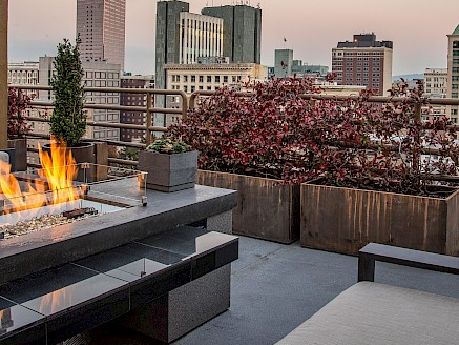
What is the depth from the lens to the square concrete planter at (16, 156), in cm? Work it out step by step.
Edges: (17, 138), (17, 171)
Actual size across the view ≈ 22.5 cm
Size in pixels = 171 − 138 = 33 px
Focal length ≈ 560 px
Distance = focal length × actual size ÷ size in pixels = 560 × 22.5 ÷ 33 = 381.8 cm
